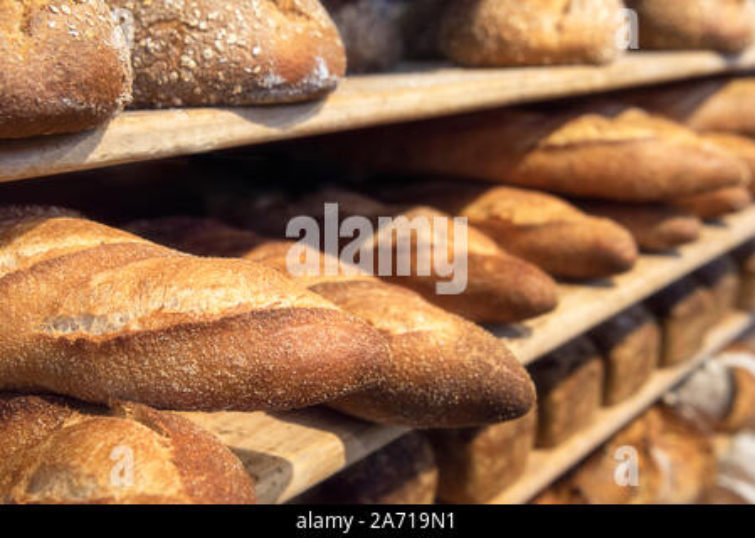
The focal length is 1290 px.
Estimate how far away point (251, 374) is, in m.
0.727
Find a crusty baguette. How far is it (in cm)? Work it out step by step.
Location: (555, 153)
Opposite edges: (320, 143), (744, 163)
Size in the image = √((744 − 320)² + (163 − 143)²) = 424 px
Actual size ≈ 35.7 cm
Distance = focal length × actual size / size in the image = 1290 × 35.7 / 424 = 108.6 cm
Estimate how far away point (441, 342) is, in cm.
83.9
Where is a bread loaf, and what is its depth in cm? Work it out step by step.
Location: (414, 333)
Opposite edges: (145, 222), (522, 414)
Size in the image = √((522 − 145)² + (414 − 222)²) = 423 px
Actual size ≈ 27.7 cm
Distance = focal length × actual size / size in the image = 1290 × 27.7 / 423 = 84.5 cm
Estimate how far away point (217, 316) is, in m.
0.723
